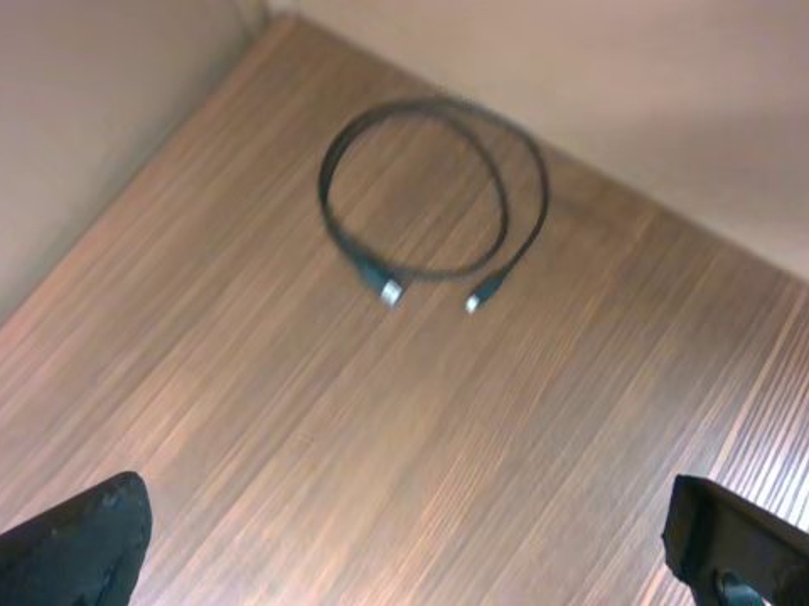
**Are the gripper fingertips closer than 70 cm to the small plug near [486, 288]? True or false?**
true

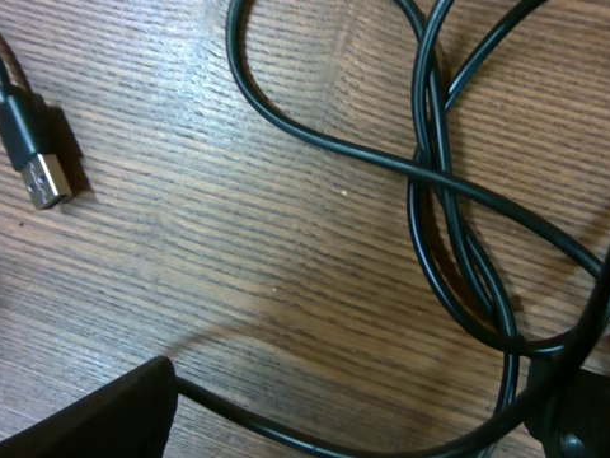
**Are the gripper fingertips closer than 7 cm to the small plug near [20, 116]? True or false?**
false

